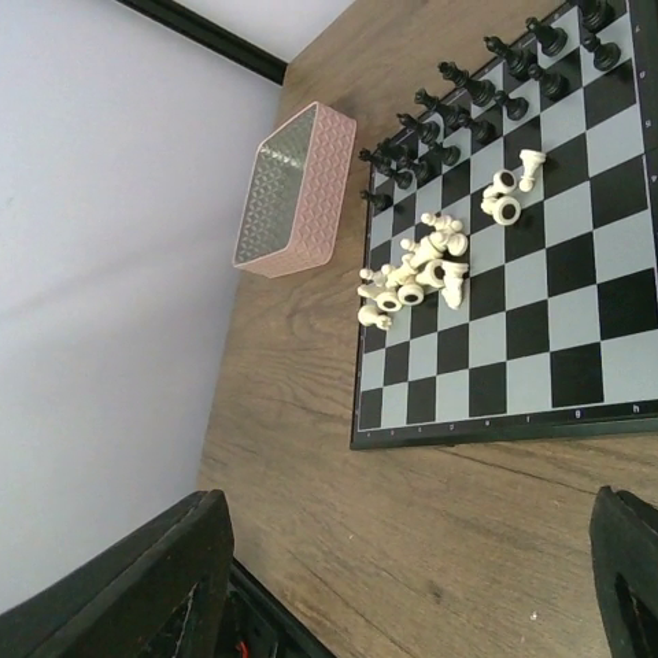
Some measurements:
Q1. Identify whether the chequered black-and-white board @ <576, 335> is left or right of the gripper in the image.
A1. Right.

Q2. Euclidean distance, fingertips → the cream-white pawn @ <369, 314>? Give it in meters.
A2. 0.344m.

Q3. The chequered black-and-white board: how far in front of the fingers, along the direction the hand points? Give it in meters.
A3. 0.189m.

